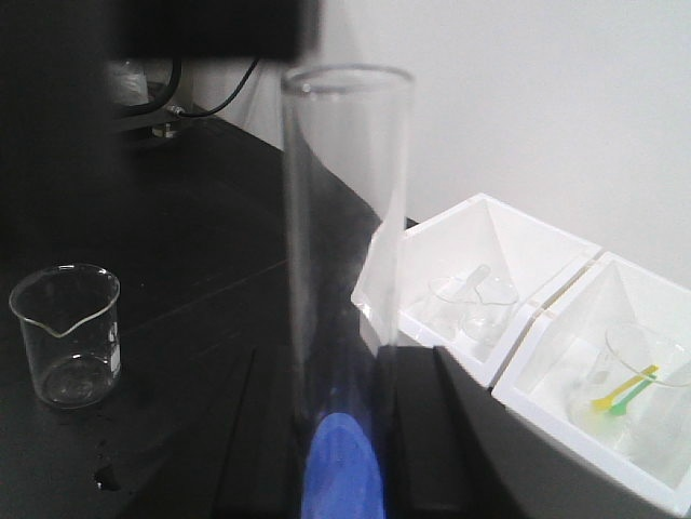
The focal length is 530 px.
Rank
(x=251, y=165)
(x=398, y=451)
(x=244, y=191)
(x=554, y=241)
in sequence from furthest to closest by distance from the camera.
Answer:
1. (x=251, y=165)
2. (x=244, y=191)
3. (x=554, y=241)
4. (x=398, y=451)

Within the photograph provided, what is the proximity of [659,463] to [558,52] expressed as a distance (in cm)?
43.8

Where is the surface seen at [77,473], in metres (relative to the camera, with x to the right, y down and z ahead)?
(-0.206, 0.178, 0.415)

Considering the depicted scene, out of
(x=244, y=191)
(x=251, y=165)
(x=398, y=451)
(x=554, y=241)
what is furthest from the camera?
(x=251, y=165)

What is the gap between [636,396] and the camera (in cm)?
46.7

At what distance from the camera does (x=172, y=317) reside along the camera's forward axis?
0.580m

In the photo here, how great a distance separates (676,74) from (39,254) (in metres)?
0.735

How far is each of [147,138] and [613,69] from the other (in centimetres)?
73.8

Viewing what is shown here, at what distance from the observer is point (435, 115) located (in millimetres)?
749

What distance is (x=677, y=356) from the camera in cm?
55.4

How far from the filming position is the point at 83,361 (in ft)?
1.477

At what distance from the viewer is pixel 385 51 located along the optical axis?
0.773 m

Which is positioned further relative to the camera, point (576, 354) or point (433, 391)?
point (576, 354)

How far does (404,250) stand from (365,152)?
471mm

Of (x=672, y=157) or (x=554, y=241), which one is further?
(x=554, y=241)

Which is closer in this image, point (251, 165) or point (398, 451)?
point (398, 451)

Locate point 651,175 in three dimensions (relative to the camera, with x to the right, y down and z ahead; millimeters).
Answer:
(337, -74, 592)

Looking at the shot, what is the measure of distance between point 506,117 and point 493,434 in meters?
0.658

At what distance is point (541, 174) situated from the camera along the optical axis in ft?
2.210

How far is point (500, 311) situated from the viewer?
2.133ft

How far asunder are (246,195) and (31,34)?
2.553 ft

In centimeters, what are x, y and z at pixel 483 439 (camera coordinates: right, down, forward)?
(2.0, 2.8, 7.7)

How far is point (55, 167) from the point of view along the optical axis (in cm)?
10.6
